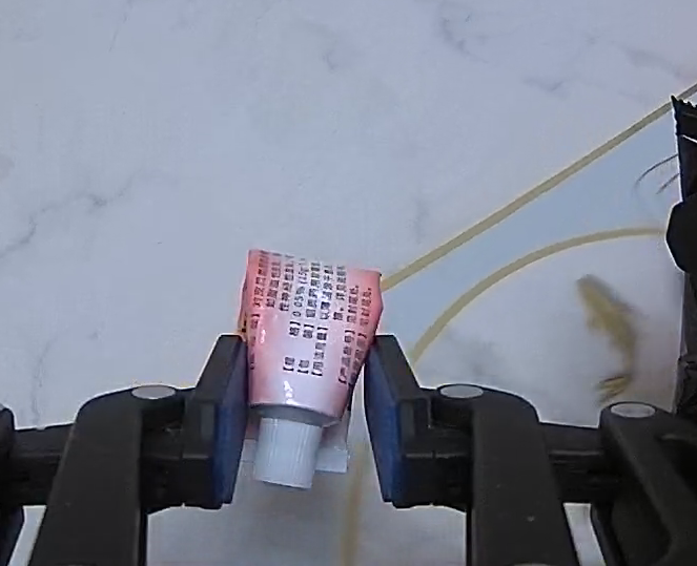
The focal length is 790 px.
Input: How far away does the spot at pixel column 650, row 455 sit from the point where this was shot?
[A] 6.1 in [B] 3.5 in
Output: [B] 3.5 in
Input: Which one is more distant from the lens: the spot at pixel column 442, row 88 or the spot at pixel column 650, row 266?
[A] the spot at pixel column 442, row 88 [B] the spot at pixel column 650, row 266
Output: [A] the spot at pixel column 442, row 88
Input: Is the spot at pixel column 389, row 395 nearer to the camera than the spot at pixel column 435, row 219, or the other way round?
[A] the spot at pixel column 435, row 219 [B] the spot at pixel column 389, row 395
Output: [B] the spot at pixel column 389, row 395
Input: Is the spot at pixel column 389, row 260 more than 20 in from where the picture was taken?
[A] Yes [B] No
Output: [B] No
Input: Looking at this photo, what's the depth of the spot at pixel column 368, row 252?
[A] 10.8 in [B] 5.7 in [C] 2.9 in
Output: [A] 10.8 in
